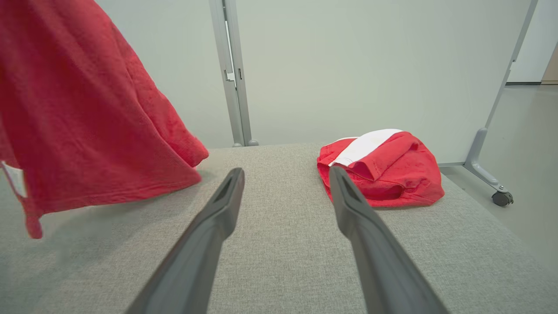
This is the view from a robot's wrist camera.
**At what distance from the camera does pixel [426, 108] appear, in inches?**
The depth is 30.5 in.

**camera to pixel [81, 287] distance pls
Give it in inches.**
8.1 in from the camera.

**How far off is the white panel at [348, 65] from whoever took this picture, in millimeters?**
The white panel at [348, 65] sits about 695 mm away.

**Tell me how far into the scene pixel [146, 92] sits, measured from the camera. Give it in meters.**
Approximately 0.269 m.

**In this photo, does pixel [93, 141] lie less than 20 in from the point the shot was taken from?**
Yes.

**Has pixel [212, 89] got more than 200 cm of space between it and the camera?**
No.

